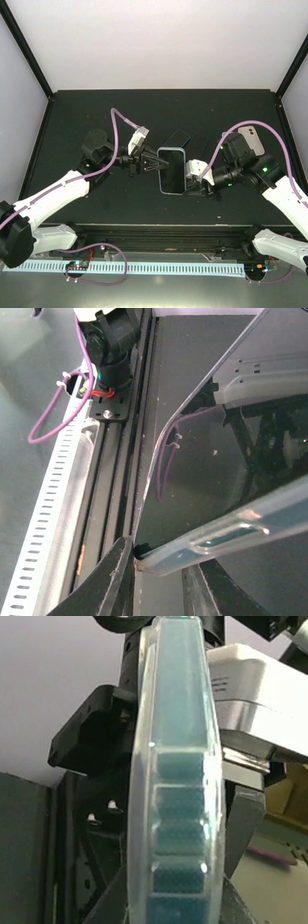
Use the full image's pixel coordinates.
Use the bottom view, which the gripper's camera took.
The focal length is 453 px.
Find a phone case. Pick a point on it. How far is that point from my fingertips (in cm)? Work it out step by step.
Where the fingertips would meet: pixel (171, 890), depth ≈ 9.6 cm
Phone case: pixel (173, 837), depth ≈ 5.7 cm
Ahead = object depth − fingertip depth = 5.7 − 9.6 = -3.9 cm
Right of the fingertips ≈ 0.0 cm
Down from the fingertips ≈ -2.0 cm
Straight-line distance = √(ahead² + right² + down²) = √((-3.9)² + 0.0² + (-2.0)²) = 4.4 cm
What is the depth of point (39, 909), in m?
0.50
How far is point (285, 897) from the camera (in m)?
0.79
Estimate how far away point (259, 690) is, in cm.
13.8
